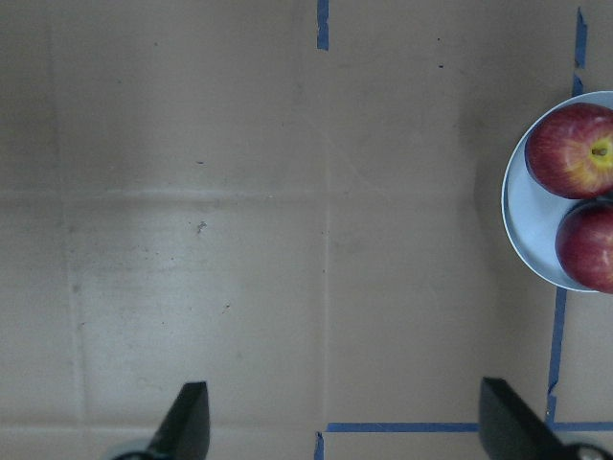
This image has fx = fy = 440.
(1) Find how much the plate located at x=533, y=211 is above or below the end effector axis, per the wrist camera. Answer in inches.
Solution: up by 2.0
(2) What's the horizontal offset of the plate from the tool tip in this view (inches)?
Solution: right by 7.7
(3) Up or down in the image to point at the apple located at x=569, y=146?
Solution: up
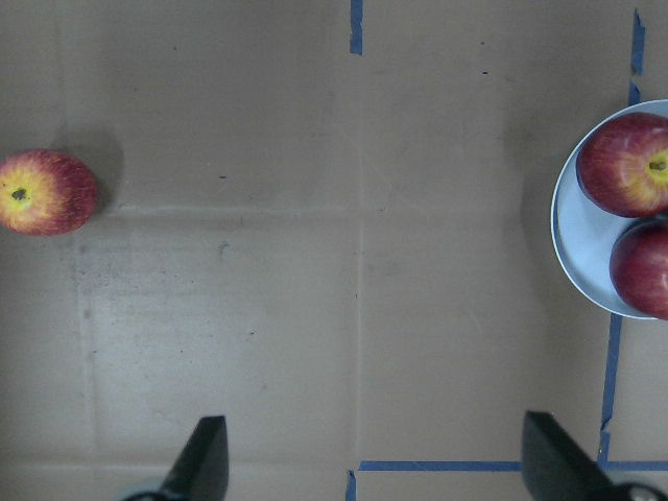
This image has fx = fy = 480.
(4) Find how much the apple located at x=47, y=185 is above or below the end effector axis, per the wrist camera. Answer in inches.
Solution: up by 3.4
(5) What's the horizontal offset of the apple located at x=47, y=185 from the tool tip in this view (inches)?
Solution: left by 9.1
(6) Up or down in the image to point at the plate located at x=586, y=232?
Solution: up
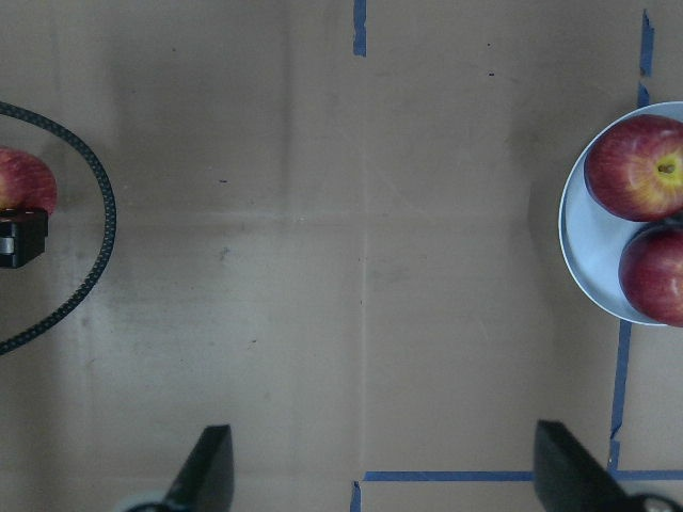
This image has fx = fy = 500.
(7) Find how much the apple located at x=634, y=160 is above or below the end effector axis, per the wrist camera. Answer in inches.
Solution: up by 4.2
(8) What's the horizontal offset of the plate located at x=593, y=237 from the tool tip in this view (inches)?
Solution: right by 7.7
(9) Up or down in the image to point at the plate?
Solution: up
